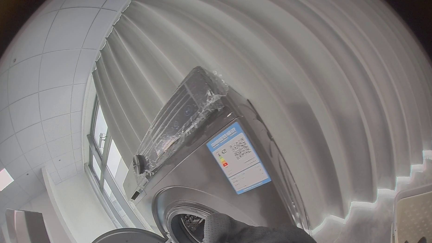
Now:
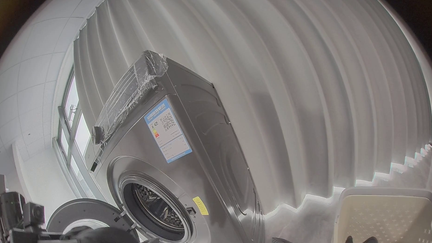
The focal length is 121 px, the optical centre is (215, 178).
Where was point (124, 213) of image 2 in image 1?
[170, 241]
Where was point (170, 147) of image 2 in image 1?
[242, 177]
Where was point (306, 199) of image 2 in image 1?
[352, 207]
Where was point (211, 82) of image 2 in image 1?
[247, 98]
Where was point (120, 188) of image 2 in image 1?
[167, 218]
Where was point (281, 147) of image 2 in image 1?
[325, 156]
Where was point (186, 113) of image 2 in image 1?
[257, 137]
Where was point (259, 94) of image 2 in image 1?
[296, 104]
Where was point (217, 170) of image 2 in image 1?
[289, 196]
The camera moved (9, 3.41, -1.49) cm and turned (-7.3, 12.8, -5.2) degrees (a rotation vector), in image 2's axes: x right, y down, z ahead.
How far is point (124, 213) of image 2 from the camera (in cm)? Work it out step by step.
Match in image 1: (170, 241)
Lens distortion: too large to triangulate
Depth by eye: about 46.0 cm
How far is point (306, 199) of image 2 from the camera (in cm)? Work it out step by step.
Match in image 1: (352, 207)
Lens distortion: too large to triangulate
Depth by eye: about 68.6 cm
